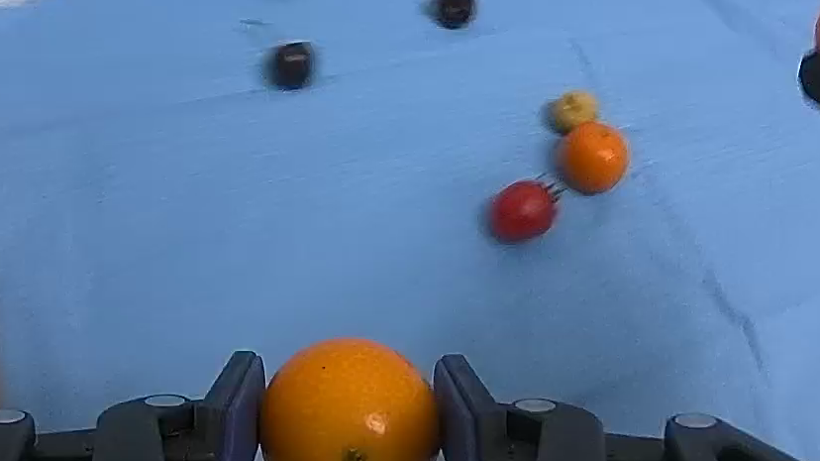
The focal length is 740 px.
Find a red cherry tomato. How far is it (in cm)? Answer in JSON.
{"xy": [520, 210], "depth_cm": 36.9}
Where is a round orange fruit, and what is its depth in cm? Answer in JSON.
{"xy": [350, 425], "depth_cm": 11.6}
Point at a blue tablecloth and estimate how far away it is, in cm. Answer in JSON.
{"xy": [137, 225], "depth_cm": 36.7}
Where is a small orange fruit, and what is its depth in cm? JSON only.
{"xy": [592, 156], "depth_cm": 38.7}
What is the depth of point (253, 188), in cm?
38.4
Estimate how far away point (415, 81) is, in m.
0.432
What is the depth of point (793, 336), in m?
0.355
